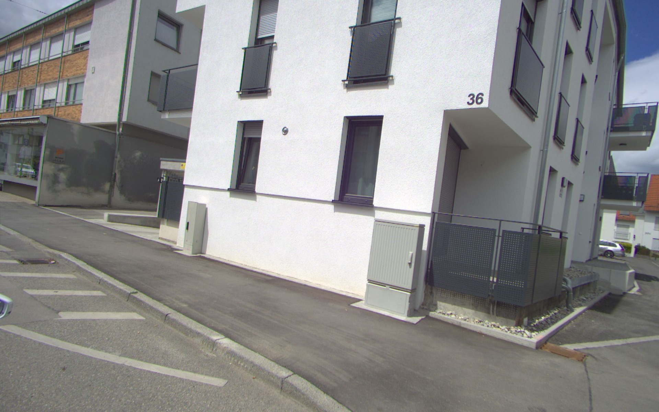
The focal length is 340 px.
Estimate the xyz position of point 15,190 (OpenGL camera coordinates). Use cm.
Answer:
(-1445, 109, -1553)

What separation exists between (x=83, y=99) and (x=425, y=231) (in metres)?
19.7

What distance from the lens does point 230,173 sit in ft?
26.2

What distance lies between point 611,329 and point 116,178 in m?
17.8

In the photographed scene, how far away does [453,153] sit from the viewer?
294 inches

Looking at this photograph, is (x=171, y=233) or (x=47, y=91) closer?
(x=171, y=233)

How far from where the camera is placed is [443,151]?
18.5ft

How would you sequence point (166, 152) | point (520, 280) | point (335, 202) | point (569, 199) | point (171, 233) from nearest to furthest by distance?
point (520, 280)
point (335, 202)
point (171, 233)
point (569, 199)
point (166, 152)

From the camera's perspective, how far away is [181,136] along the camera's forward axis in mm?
17299

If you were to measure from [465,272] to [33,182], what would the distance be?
54.4 feet

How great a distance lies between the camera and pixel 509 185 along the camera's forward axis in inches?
281

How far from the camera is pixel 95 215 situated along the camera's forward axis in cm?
1292

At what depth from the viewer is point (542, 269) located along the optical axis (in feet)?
17.1

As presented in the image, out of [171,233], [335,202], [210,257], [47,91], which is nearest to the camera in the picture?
[335,202]

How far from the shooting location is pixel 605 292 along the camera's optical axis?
10120 mm

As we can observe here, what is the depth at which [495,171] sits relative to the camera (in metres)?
7.32

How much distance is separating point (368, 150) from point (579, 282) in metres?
6.11

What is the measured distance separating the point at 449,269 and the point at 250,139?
5.37 metres

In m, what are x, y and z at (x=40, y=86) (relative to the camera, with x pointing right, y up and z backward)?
(-17.98, 7.68, -20.97)

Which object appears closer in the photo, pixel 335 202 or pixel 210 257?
pixel 335 202

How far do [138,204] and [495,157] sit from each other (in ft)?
51.8

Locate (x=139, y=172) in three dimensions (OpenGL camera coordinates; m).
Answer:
(-9.19, 1.98, -16.28)

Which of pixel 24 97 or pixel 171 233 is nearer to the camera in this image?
pixel 171 233
